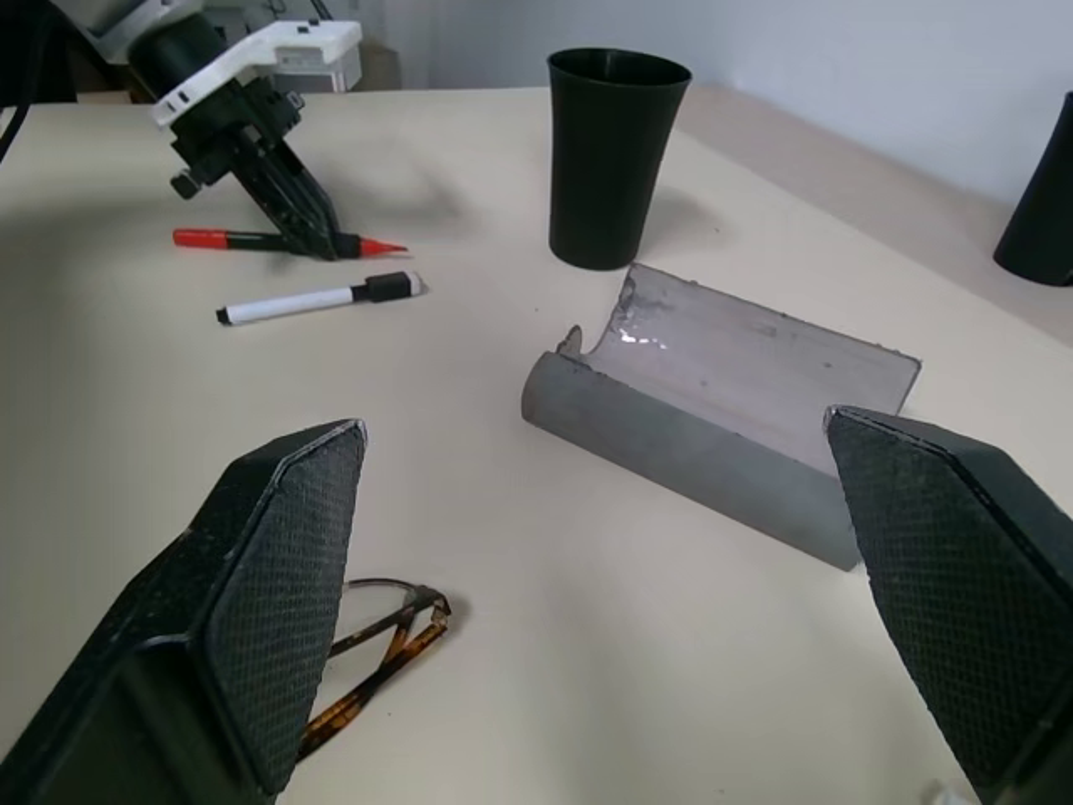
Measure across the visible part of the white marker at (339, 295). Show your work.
True size: about 11.1 cm
Edge pixels: (217, 318), (419, 281)
Size in the image = sqrt((419 - 217)^2 + (318 - 281)^2) = 205 px
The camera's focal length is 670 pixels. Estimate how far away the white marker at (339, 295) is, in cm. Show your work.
Distance = focal length * true size / size in the image = 670 * 11.1 / 205 = 36.3 cm
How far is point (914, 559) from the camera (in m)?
0.078
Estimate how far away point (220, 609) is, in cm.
5.8
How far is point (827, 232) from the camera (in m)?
0.514
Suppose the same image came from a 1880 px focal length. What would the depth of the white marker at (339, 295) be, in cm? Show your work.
Distance = focal length * true size / size in the image = 1880 * 11.1 / 205 = 101.8 cm
